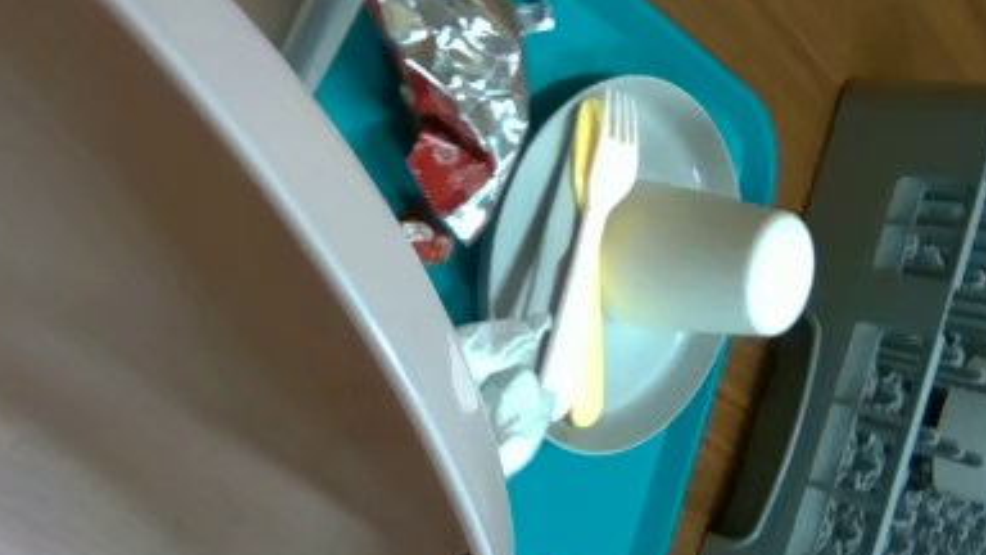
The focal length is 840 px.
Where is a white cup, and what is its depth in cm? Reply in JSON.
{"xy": [707, 255], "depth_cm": 37.2}
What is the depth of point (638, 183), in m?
0.422
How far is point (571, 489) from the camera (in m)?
0.437
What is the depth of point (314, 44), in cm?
20.4
